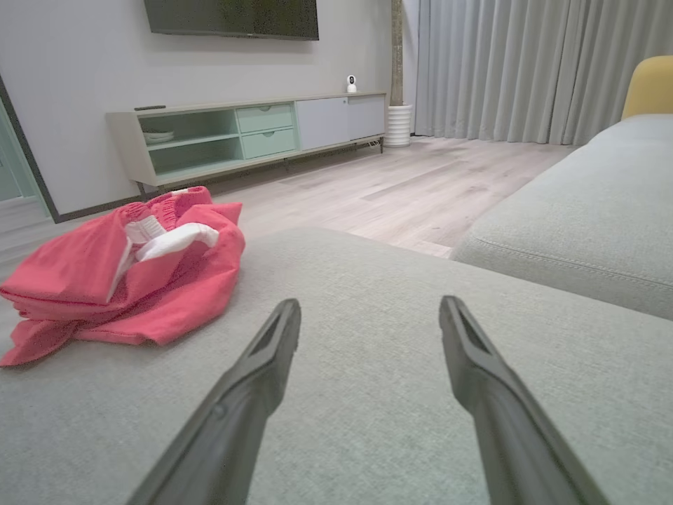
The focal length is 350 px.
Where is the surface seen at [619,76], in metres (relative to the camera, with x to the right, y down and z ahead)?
(2.299, -1.441, 2.683)

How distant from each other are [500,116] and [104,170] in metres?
3.330

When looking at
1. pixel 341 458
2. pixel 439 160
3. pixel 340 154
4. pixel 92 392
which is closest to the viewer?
pixel 341 458

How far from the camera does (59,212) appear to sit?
198.2cm

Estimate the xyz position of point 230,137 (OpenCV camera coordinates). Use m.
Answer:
(-0.639, -0.700, 2.225)

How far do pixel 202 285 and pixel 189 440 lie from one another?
0.277 m

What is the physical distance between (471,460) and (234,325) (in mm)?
211

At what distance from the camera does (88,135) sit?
199.0cm

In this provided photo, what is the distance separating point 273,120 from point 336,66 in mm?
1082

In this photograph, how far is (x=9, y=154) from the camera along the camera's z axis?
2346 millimetres

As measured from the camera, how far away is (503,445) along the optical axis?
61 millimetres

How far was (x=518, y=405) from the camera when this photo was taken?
0.213ft

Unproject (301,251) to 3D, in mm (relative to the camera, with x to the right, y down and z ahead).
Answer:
(-43, -1, 443)

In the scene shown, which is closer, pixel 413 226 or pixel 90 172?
pixel 413 226

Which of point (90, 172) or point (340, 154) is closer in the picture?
point (90, 172)

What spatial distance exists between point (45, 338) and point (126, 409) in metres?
0.129

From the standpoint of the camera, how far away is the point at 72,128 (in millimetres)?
1935

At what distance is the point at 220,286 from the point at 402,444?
211mm

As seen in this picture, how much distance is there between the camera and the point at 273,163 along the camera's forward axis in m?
2.793

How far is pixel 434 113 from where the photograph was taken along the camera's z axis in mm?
3844

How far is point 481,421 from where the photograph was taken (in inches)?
2.78

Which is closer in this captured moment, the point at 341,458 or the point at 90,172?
the point at 341,458

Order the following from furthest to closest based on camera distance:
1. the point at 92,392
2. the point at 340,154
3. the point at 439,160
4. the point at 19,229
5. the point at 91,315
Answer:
the point at 340,154 → the point at 439,160 → the point at 19,229 → the point at 91,315 → the point at 92,392
